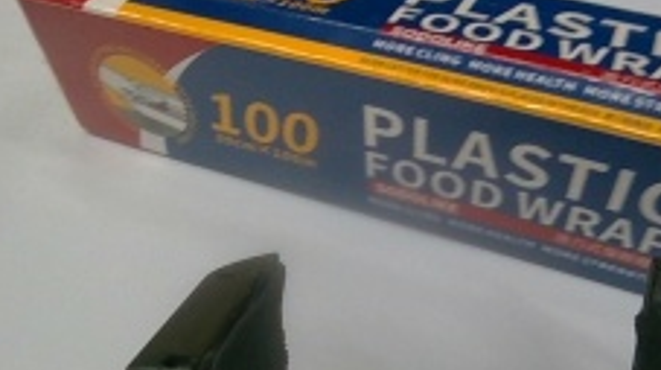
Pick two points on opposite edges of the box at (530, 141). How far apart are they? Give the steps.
Real size ≈ 7.0 cm
Opposite edges: (500, 249), (572, 0)
Size in pixels = √((572 − 500)² + (249 − 0)²) = 259 px
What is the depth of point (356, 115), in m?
0.170
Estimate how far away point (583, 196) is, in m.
0.162
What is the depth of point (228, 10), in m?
0.172
